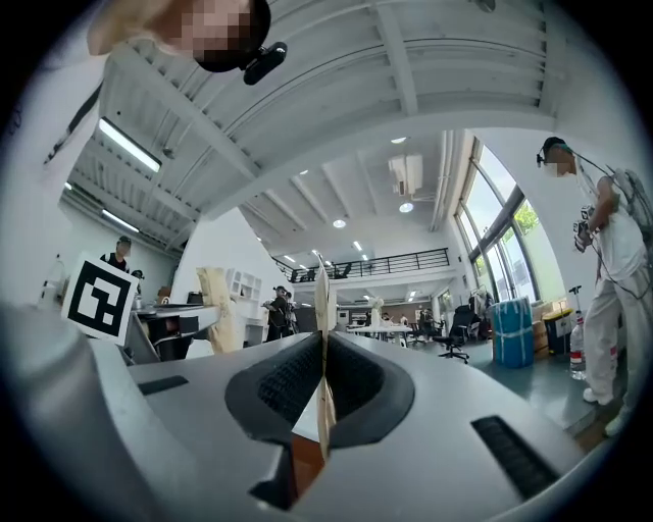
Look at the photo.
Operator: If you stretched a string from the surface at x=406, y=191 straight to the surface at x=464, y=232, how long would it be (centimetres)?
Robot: approx. 249.2 centimetres
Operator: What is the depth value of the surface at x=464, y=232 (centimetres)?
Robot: approx. 418.8 centimetres
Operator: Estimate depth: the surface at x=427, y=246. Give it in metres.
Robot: approx. 5.546 metres
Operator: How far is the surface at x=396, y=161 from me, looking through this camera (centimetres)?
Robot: approx. 382.6 centimetres
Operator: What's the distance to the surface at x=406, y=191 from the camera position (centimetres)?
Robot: approx. 458.4 centimetres
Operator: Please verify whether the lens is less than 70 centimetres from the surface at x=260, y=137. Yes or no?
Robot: no
